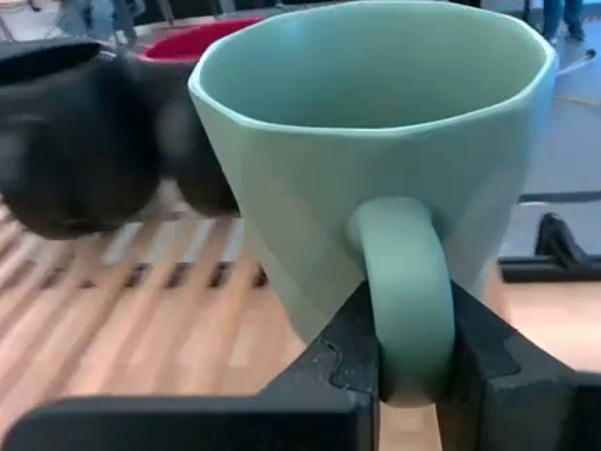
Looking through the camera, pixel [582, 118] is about 2378 millimetres away.
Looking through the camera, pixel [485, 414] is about 59 millimetres away.
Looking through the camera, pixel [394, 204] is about 90 millimetres away.
